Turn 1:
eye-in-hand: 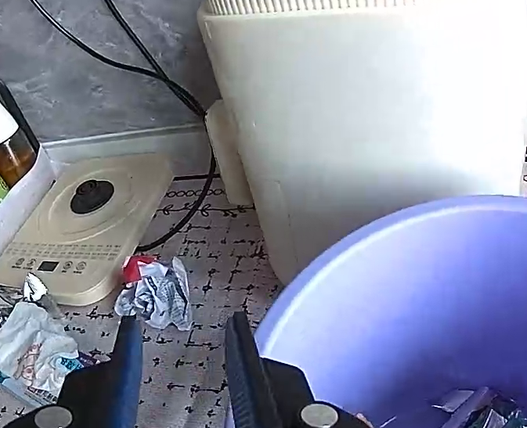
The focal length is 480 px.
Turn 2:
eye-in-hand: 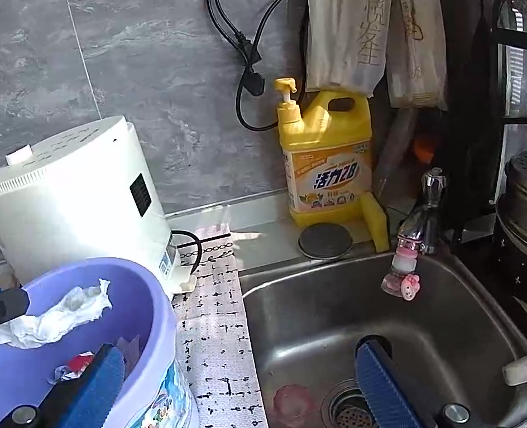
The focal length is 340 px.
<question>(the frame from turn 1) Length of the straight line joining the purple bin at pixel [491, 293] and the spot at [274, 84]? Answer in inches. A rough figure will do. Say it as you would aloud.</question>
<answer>Six inches</answer>
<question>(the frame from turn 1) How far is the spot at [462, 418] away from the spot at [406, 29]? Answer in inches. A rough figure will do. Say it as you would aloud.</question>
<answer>Nine inches</answer>
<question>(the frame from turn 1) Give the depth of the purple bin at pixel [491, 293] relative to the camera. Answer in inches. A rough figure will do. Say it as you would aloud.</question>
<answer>Nine inches</answer>
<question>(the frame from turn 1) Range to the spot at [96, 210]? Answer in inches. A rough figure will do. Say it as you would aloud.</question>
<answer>Twenty inches</answer>
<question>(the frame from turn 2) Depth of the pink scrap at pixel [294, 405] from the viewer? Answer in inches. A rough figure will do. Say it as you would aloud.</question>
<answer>Eighteen inches</answer>
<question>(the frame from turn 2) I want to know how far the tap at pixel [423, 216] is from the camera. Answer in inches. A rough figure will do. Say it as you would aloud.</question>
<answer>Fifteen inches</answer>
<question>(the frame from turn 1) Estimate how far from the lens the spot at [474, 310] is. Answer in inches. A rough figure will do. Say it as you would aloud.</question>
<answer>Nine inches</answer>
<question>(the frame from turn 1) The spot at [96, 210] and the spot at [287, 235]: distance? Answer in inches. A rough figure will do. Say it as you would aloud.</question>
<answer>Eleven inches</answer>
